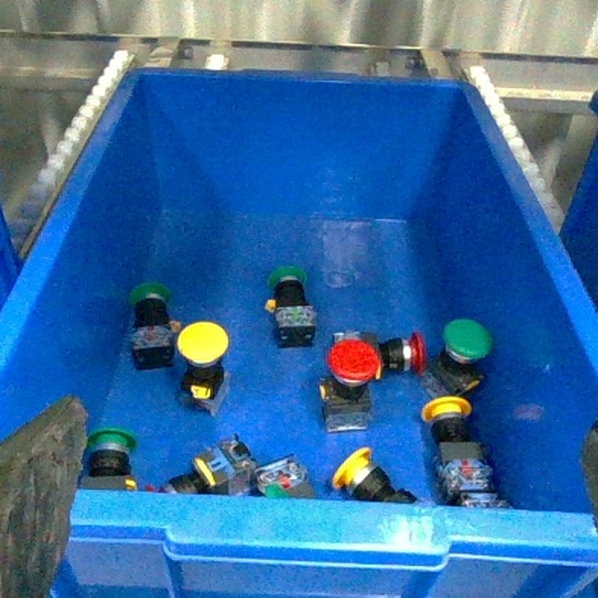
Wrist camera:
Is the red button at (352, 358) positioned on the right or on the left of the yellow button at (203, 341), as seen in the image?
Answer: right
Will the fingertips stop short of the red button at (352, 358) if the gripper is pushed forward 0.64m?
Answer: nope
